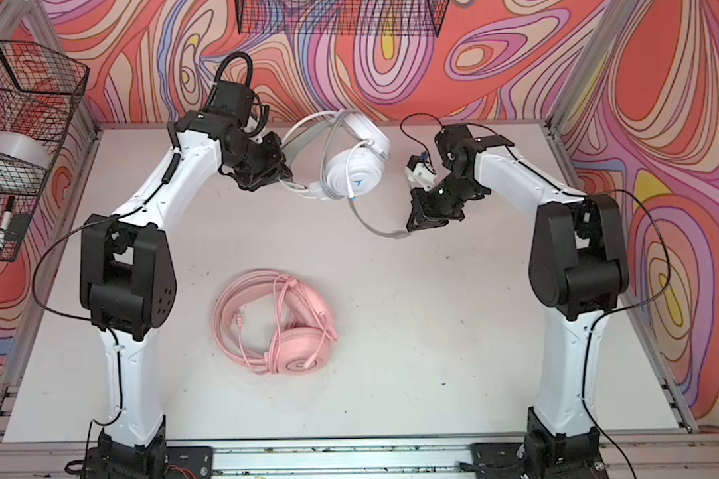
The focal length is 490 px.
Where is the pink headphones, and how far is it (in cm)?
(305, 339), 79.4 cm
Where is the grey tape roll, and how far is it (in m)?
(26, 150), 0.751 m
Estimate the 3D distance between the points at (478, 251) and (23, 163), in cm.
84.7
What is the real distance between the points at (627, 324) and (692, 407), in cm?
15.9
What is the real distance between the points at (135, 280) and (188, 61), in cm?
72.5
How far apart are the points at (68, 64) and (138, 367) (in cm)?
55.4
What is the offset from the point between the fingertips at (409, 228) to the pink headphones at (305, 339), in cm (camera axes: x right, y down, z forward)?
-21.2, 15.9, -19.3
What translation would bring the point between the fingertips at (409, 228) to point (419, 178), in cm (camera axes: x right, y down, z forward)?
1.3, -10.3, -3.5
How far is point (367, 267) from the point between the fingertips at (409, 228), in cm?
11.6
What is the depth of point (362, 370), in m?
0.86
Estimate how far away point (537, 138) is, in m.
1.25
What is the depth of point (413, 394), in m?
0.83
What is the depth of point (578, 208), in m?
0.60
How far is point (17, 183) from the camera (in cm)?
75.1
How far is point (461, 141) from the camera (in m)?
0.79
